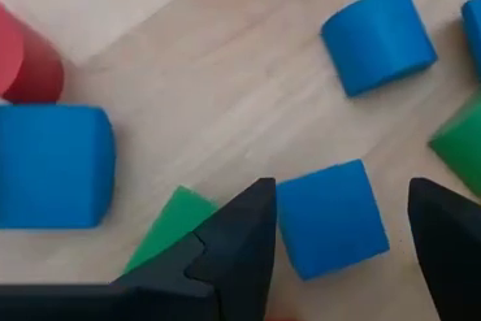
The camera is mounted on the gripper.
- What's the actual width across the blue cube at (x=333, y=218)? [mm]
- ~31 millimetres
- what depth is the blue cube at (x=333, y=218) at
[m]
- ~0.132 metres
